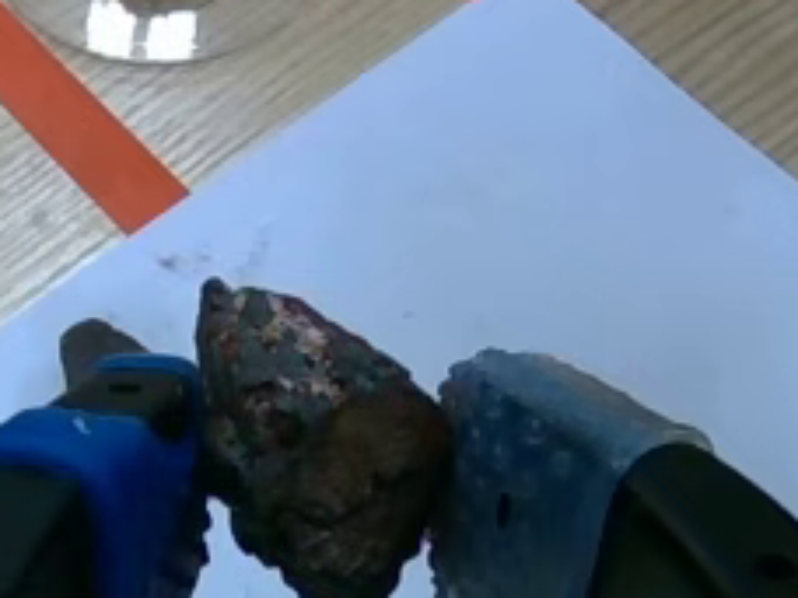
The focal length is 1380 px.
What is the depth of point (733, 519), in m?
0.10
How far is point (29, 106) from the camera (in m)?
0.35
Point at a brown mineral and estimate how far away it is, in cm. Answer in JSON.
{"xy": [313, 463], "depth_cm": 12.9}
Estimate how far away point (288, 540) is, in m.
0.13
